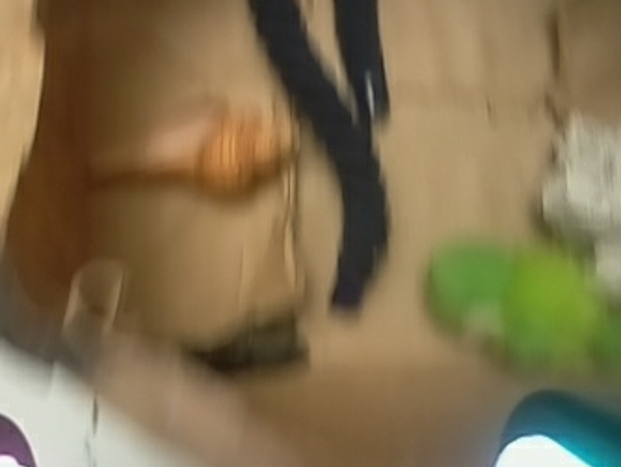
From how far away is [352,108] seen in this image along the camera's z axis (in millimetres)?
228

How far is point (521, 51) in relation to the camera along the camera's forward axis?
0.773 feet

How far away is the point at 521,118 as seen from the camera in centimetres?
23.3

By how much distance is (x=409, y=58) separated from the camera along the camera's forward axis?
0.23 meters

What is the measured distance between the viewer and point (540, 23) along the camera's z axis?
236 mm

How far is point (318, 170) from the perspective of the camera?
226mm

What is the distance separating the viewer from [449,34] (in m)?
0.23

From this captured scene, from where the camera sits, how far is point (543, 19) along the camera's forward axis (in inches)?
9.30

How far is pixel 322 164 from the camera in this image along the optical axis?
0.23 metres
